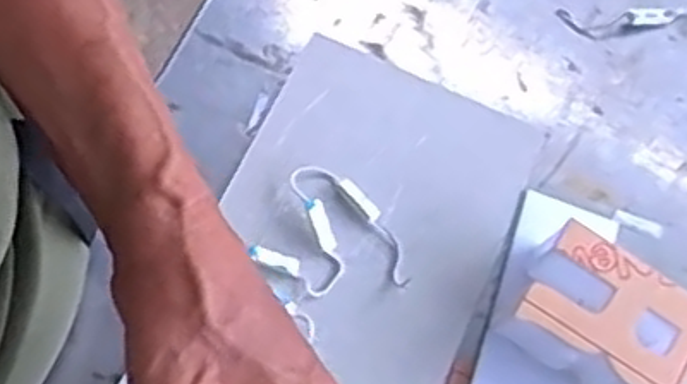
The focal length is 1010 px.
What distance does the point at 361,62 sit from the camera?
554 mm

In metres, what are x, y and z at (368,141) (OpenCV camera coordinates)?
(0.013, -0.027, 0.532)

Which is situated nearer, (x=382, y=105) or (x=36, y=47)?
(x=36, y=47)

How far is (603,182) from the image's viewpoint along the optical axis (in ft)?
1.784

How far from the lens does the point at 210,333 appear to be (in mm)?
333

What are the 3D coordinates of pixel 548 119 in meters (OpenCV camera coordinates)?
(0.110, -0.039, 0.554)

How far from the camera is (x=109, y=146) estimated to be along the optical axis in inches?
13.60

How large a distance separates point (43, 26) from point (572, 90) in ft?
1.037

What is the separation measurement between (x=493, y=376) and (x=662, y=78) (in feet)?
0.658

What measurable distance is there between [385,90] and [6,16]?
245mm

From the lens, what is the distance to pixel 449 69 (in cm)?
55.6

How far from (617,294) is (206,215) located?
0.712 feet

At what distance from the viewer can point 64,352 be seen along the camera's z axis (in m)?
0.479

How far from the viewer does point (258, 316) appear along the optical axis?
0.346 meters

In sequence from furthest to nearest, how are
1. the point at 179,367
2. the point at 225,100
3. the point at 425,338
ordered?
the point at 225,100
the point at 425,338
the point at 179,367

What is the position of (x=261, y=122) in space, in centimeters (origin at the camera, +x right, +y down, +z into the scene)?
(-4.4, -3.8, 54.4)

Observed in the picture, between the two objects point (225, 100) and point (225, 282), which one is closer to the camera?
point (225, 282)

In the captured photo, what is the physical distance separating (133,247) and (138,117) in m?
0.045

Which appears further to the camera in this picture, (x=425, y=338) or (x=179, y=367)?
(x=425, y=338)

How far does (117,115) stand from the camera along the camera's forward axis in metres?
0.344

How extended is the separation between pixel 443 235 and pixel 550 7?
155 mm

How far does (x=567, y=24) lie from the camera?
1.893ft

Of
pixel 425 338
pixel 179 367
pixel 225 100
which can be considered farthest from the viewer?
pixel 225 100
